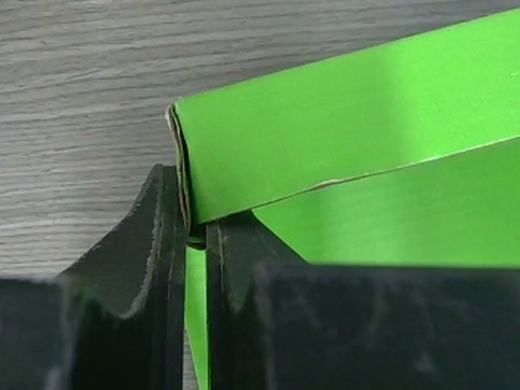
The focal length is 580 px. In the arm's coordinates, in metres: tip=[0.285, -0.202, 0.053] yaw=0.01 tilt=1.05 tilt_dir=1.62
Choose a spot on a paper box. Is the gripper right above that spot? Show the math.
Paper box: pixel (482, 142)
Spot straight below the gripper: (194, 187)
Offset right in the picture ≈ 0.053 m
Offset up in the picture ≈ 0.004 m
Picture right, in the arm's axes = (cos(yaw), sin(yaw)) = (cos(0.01), sin(0.01)) = (1.000, 0.010)
Picture up, in the arm's axes = (-sin(yaw), cos(yaw)) = (-0.010, 1.000)
Move = offset right × picture right + offset up × picture up = 0.053 × (1.000, 0.010) + 0.004 × (-0.010, 1.000) = (0.053, 0.005) m
New position = tip + move = (0.285, -0.202) + (0.053, 0.005) = (0.338, -0.197) m
Length of the move = √(0.053² + 0.005²) = 0.053 m
Lined up (within 0.02 m)? 0.053 ≥ 0.02, so no
